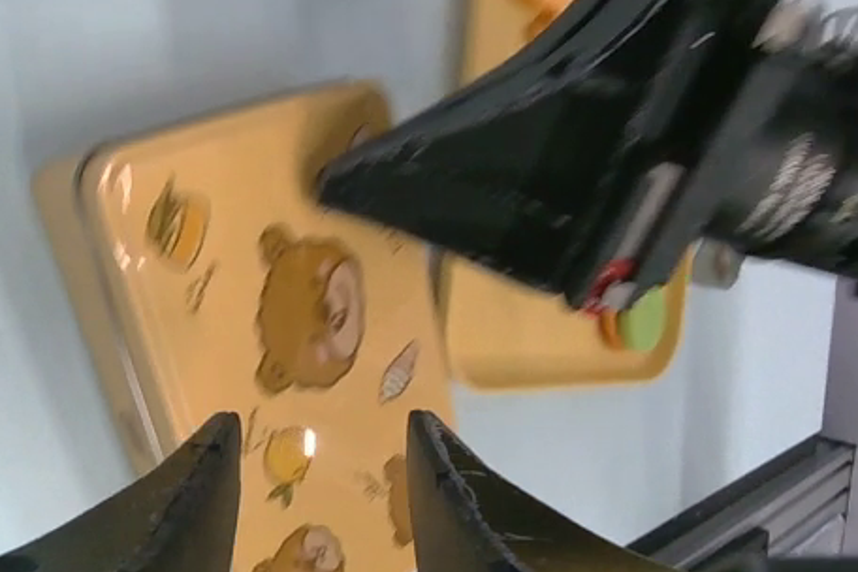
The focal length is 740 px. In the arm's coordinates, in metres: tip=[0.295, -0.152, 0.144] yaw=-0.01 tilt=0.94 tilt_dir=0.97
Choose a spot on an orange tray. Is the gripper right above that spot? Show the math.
Orange tray: at (514, 339)
Spot straight below the gripper: (160, 372)
Gap right in the picture ~ 0.225 m
Gap up in the picture ~ -0.018 m (measured in the arm's xy plane; from this camera angle, the point appears above the landing spot)
Picture right, in the arm's axes = (cos(yaw), sin(yaw)) = (cos(-0.01), sin(-0.01)) = (1.000, -0.010)
Picture up, in the arm's axes = (-sin(yaw), cos(yaw)) = (0.010, 1.000)
Move = gap right * picture right + gap up * picture up = 0.225 * (1.000, -0.010) + (-0.018) * (0.010, 1.000) = (0.225, -0.020) m
Target = tip + move = (0.295, -0.152) + (0.225, -0.020) = (0.520, -0.172) m
Distance to move = sqrt(0.225**2 + (-0.020)**2) = 0.226 m
Lined up (within 0.02 m)? 0.226 >= 0.02, so no
